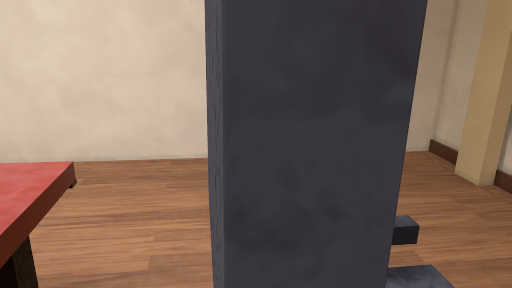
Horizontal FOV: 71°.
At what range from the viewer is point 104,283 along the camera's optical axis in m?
1.62

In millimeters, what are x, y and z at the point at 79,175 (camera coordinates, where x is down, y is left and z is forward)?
(247, 1381, 2812)

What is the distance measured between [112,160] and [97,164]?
135 millimetres

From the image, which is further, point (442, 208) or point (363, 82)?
point (442, 208)

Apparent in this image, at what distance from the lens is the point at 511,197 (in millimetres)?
2573

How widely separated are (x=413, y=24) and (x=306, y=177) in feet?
0.27

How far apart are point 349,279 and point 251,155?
9.1cm

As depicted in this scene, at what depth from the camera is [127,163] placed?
10.127 ft

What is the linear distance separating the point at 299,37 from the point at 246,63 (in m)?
0.03

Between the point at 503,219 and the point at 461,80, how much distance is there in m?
1.41

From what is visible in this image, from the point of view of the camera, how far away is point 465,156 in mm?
2887

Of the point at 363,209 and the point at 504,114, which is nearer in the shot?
the point at 363,209

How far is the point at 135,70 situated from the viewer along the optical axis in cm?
295.6

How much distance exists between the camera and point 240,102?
15.7cm

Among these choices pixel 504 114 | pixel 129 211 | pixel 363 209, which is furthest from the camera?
pixel 504 114

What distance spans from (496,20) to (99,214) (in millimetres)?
2999

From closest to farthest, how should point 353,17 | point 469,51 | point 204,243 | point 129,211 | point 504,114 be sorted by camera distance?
point 353,17
point 204,243
point 129,211
point 504,114
point 469,51

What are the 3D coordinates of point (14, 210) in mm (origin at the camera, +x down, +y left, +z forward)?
(122, 442, 657)

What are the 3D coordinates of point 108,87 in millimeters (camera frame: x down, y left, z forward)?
(-466, 1217, 2964)

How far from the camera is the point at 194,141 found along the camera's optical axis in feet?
10.52

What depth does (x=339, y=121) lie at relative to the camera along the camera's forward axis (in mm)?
166

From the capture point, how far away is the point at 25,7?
8.885ft
